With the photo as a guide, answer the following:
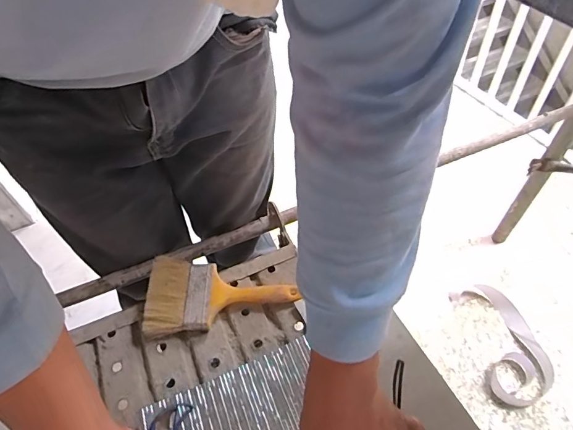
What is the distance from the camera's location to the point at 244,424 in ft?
1.455

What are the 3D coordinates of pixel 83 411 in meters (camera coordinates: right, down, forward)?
(-0.160, 0.155, 0.311)

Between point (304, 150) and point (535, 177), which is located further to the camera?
point (535, 177)

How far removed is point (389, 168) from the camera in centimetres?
23.1

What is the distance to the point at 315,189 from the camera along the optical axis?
0.864 ft

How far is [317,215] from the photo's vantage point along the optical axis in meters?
0.266

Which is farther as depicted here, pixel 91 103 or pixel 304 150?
pixel 91 103

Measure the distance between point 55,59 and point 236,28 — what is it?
22.0 centimetres

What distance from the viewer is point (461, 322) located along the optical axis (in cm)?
105.7

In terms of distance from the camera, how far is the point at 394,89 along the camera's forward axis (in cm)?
20.9

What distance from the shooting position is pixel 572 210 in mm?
1287

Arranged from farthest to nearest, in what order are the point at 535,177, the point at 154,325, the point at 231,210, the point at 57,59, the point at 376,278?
the point at 535,177
the point at 231,210
the point at 154,325
the point at 376,278
the point at 57,59

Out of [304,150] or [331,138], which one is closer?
[331,138]

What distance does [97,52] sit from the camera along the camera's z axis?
0.232 meters

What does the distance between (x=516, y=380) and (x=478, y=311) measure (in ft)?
0.618

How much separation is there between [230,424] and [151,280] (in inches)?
8.69

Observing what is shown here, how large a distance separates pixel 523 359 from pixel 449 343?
17.2 centimetres

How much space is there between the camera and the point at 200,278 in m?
0.556

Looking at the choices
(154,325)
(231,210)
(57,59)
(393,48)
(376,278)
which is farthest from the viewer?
(231,210)

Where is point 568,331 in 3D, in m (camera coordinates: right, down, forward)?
(0.737, 0.304, 1.031)

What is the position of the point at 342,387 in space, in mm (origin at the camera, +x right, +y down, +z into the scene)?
(45, 136, 311)

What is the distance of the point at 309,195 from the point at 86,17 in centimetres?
16.3
